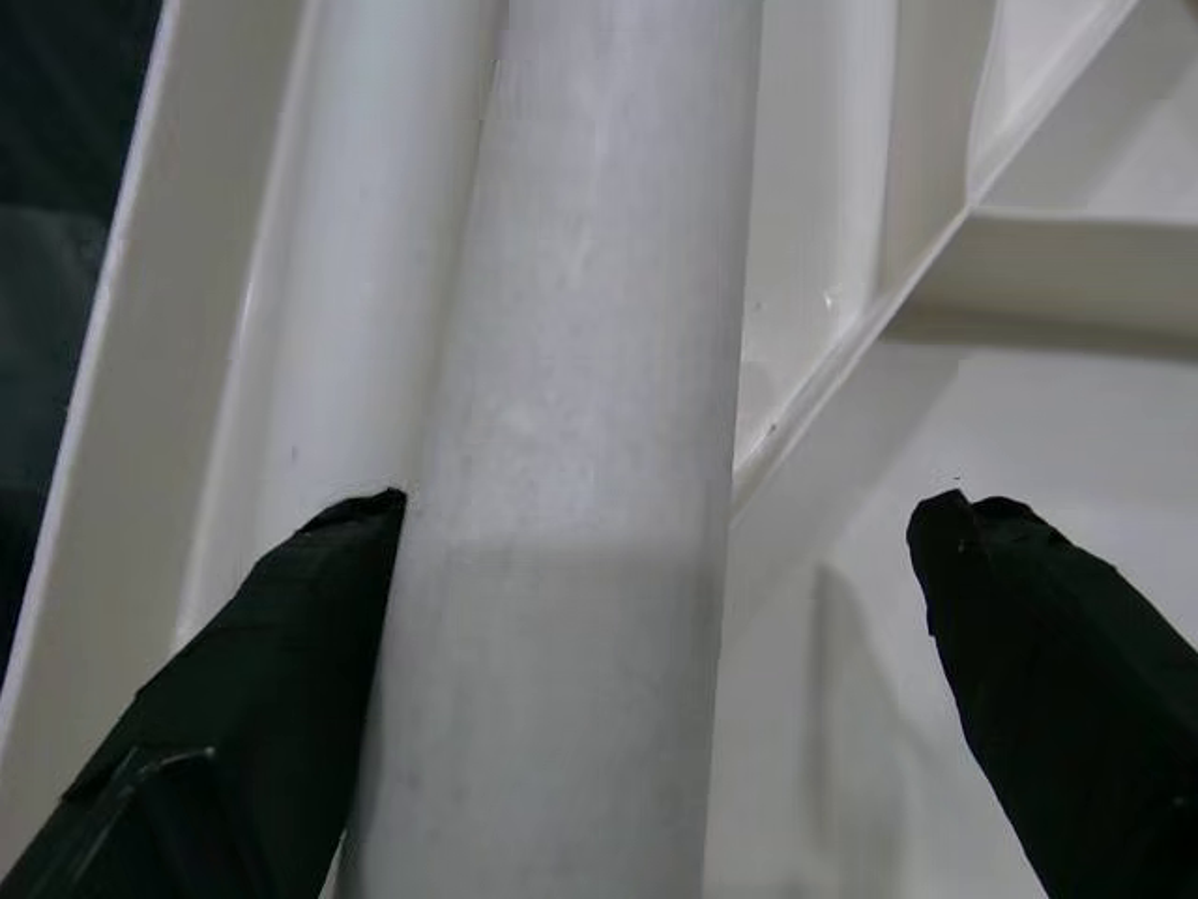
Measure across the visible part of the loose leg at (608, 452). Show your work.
Real size ≈ 3.2 cm
Edges: (433, 440), (728, 461)
Size in the image = √((728 − 433)² + (461 − 440)²) = 296 px
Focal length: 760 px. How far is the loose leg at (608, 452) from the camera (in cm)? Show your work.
Distance from the camera = focal length × real size / size in the image = 760 × 3.2 / 296 = 8.2 cm
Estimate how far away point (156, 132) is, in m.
0.127
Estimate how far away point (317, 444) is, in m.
0.119
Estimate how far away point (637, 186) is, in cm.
8.1
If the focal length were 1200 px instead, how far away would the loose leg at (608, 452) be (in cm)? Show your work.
Distance from the camera = focal length × real size / size in the image = 1200 × 3.2 / 296 = 13.0 cm
